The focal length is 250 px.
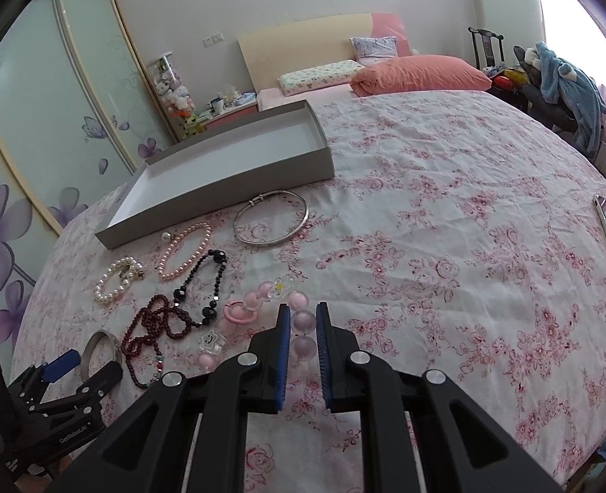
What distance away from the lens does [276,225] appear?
8.51 inches

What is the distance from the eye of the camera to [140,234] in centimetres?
26.3

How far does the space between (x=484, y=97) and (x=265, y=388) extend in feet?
2.02

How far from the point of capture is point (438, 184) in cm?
20.2

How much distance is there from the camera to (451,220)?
17.2cm

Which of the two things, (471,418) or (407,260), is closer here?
(471,418)

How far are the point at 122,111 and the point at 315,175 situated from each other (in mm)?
1871

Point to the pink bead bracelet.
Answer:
(302,322)

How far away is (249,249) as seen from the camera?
0.674 feet

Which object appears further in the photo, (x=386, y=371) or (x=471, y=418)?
(x=386, y=371)

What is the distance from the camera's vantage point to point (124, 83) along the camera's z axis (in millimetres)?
1206

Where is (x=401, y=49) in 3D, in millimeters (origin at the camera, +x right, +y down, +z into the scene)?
(902, -1816, 1585)

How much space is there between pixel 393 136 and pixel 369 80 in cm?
104.5

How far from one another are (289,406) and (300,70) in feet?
7.52

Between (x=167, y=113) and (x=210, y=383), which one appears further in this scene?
(x=167, y=113)

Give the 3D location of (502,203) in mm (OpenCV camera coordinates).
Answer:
(182, -40, 168)

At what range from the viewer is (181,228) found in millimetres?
255

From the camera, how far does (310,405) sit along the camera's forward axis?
11.5 cm
